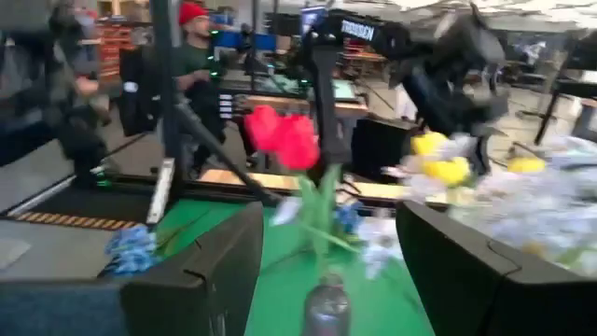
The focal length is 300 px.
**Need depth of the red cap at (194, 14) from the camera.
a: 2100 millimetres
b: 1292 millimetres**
a

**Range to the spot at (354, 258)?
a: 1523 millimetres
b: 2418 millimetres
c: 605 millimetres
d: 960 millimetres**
c

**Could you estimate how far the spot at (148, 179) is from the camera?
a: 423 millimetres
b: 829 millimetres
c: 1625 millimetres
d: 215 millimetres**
b

